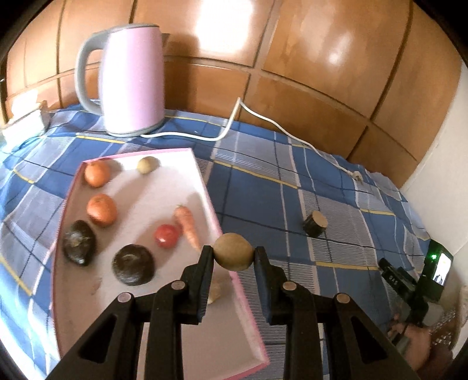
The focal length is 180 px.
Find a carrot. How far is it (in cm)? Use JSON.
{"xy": [187, 225], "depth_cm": 19.6}
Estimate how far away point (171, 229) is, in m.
0.180
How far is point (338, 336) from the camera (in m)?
0.046
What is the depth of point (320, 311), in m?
0.062
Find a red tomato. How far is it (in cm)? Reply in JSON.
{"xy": [167, 235], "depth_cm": 17.5}
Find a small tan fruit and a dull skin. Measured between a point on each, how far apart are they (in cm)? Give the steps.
Small tan fruit: pixel (148, 164), depth ≈ 24.6 cm
Dull skin: pixel (233, 253), depth ≈ 10.9 cm
Difference across the image ≈ 15.6 cm
Depth difference = 24.6 - 10.9 = 13.7 cm
Total distance = √(difference across the image² + depth difference²) = √(15.6² + 13.7²) = 20.8 cm
